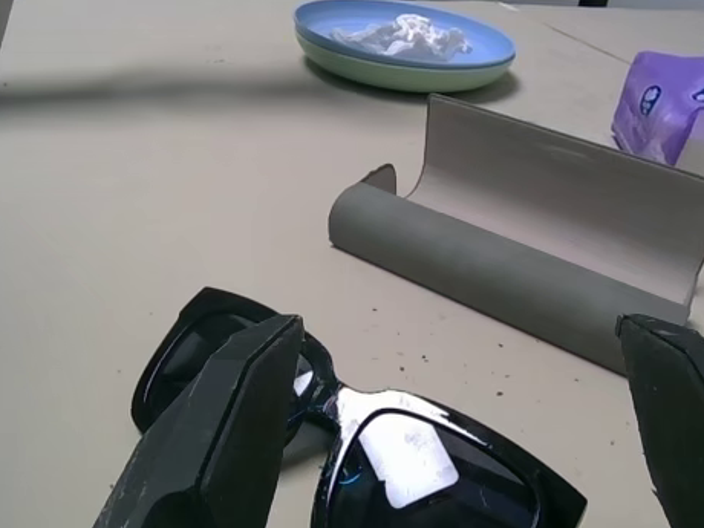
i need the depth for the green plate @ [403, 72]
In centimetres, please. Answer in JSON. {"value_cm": 45.3}
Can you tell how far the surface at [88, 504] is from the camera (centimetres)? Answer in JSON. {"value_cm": 15.9}
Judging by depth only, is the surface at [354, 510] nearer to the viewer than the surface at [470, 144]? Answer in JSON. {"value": true}
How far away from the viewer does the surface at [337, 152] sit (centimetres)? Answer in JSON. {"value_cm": 36.6}
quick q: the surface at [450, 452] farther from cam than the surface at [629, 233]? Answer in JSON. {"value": false}
